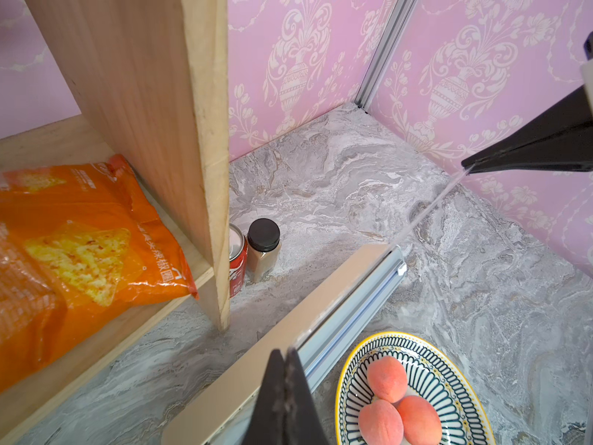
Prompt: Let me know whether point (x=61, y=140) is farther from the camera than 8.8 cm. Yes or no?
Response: Yes.

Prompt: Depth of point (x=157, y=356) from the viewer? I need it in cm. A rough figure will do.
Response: 32 cm.

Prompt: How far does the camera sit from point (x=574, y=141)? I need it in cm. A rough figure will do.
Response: 16 cm.

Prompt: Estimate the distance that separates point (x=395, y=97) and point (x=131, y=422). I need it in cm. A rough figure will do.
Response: 87 cm.

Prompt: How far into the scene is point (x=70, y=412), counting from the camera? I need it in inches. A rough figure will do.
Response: 11 in.

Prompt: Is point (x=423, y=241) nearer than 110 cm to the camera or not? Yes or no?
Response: Yes.

